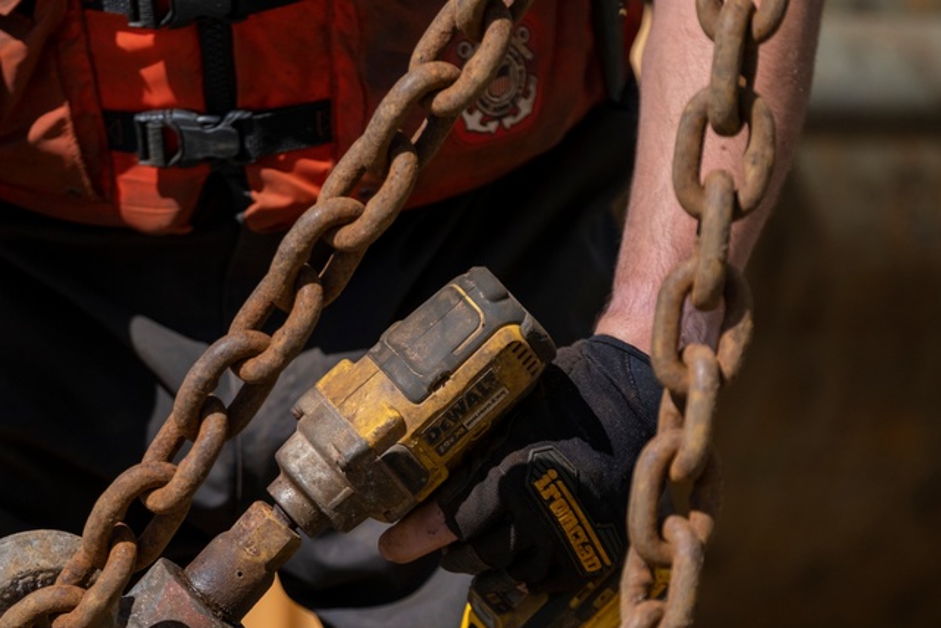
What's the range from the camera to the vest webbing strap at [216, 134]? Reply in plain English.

The depth is 1.41 m.

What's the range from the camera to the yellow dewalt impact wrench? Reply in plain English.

The depth is 1.26 m.

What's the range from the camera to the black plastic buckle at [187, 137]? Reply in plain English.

The depth is 1.41 m.

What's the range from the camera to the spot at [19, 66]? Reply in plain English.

The depth is 1.38 m.

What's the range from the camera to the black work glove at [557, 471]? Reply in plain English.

The depth is 1.28 m.

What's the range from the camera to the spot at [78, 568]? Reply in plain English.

The depth is 1.21 m.

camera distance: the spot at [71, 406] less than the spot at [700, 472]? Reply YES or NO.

NO

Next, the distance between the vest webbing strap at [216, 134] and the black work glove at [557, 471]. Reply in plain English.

~0.29 m

